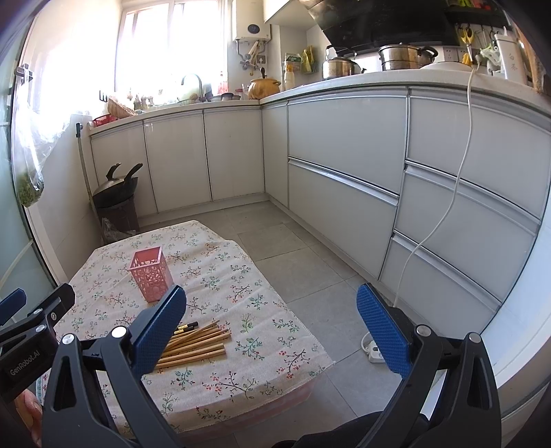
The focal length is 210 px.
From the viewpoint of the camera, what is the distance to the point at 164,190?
1293 millimetres

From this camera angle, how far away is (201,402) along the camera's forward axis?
22.2cm

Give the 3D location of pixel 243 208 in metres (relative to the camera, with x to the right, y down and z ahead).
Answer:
(-0.213, -0.146, 1.556)

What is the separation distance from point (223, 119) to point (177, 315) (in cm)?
141.0

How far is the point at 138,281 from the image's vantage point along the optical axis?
379 mm

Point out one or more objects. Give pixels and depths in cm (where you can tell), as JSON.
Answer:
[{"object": "power strip", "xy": [373, 348]}, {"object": "holder", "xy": [151, 275], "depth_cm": 38.5}, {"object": "white cable", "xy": [445, 214]}]

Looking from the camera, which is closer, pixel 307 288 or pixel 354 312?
pixel 354 312

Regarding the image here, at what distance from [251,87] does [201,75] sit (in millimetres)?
644

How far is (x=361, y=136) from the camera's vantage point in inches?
24.37

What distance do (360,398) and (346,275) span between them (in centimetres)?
53.6

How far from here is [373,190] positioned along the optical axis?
0.641 metres

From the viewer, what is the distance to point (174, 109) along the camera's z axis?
3.536 ft

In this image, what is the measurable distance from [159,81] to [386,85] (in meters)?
1.848

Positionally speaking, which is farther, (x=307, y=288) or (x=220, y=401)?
(x=307, y=288)

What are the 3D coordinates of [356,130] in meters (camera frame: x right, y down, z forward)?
(0.288, -0.333, 0.627)

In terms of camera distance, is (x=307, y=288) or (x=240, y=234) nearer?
(x=307, y=288)

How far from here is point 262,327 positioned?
36.3 centimetres

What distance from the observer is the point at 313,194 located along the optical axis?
0.990 meters
